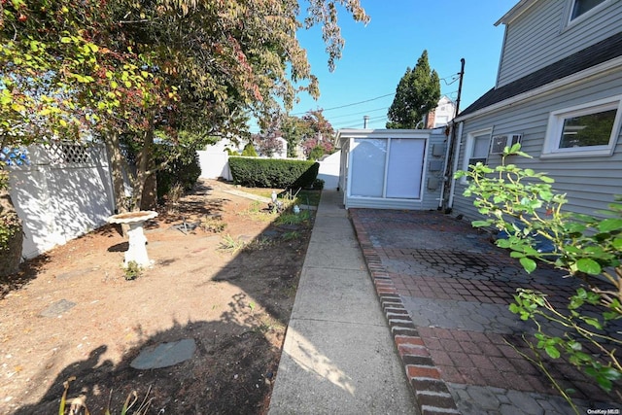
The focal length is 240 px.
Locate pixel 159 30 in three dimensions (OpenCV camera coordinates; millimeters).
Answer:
(-2234, -2614, 3564)

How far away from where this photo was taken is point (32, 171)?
13.1 ft

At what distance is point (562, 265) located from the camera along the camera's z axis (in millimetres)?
1158

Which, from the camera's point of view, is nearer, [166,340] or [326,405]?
[326,405]

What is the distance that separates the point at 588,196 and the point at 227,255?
5.82m

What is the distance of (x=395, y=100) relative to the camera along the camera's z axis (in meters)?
17.1

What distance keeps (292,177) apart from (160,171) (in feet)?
22.1

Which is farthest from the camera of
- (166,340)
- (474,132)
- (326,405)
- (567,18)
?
(474,132)

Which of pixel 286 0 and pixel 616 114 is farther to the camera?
pixel 286 0

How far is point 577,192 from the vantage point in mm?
3777

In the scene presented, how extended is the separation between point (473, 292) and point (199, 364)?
10.3ft

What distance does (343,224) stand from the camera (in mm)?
6391

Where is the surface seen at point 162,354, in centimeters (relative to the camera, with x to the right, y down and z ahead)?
(-134, 132, 218)

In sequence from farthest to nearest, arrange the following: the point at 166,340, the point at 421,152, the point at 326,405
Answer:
the point at 421,152
the point at 166,340
the point at 326,405

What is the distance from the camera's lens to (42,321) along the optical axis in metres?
2.60

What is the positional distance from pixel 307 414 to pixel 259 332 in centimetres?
97

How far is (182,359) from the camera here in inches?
83.7

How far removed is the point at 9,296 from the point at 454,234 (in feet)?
24.2

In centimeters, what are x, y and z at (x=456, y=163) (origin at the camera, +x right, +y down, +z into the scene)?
(431, -130, 715)

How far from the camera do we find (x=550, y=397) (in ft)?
5.52

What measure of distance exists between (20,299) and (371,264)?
4.52 metres

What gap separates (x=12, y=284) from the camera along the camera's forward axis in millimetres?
3223

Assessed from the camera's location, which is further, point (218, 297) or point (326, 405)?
point (218, 297)
